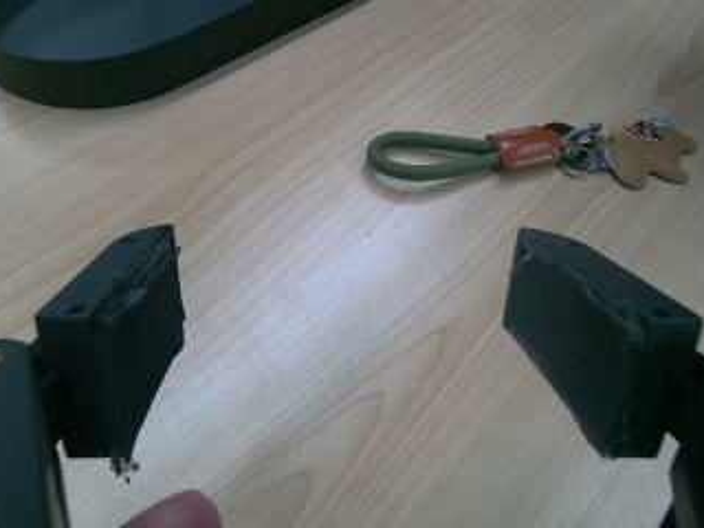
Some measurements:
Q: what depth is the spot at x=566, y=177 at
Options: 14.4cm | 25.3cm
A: 25.3cm
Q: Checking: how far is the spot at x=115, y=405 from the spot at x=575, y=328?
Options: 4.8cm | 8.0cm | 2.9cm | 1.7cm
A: 8.0cm
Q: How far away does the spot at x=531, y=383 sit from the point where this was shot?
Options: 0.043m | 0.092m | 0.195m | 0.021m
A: 0.195m
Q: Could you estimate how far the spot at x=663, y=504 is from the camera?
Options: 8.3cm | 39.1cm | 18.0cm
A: 18.0cm
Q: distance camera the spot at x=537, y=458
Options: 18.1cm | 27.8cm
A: 18.1cm
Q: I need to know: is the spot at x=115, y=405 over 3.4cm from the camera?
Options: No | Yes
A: Yes
